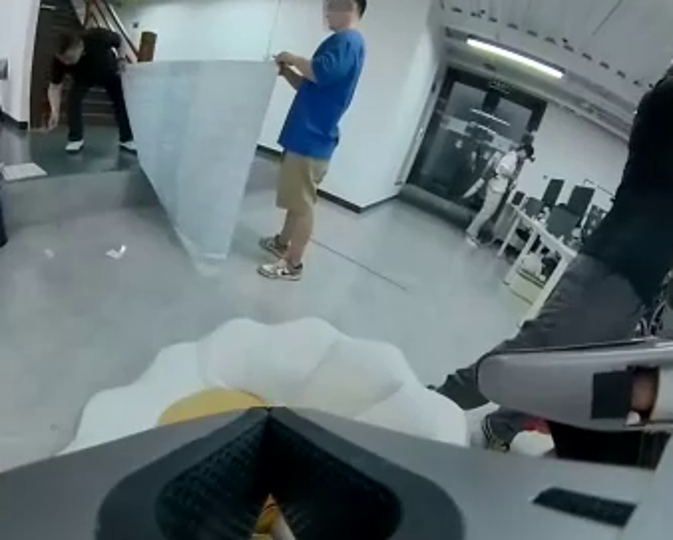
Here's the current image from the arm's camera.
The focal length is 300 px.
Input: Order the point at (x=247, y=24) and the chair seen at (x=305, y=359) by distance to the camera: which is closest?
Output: the chair seen at (x=305, y=359)
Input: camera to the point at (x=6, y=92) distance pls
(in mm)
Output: around 1774 mm
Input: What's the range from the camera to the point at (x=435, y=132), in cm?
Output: around 510.9 cm
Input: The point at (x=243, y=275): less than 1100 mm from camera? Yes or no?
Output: no
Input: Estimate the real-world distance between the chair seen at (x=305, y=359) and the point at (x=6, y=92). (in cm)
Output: around 428.7 cm
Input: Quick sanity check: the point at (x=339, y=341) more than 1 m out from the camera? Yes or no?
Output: no
